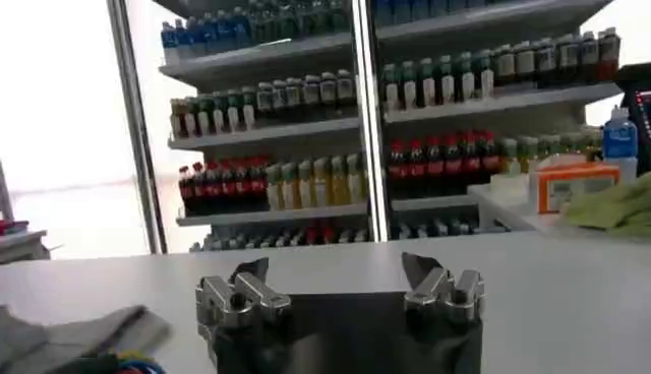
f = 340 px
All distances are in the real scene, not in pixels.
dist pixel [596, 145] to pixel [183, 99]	172 centimetres.
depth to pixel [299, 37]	145 centimetres.
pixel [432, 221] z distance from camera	149 centimetres.
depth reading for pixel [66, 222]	248 centimetres.
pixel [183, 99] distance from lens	155 centimetres.
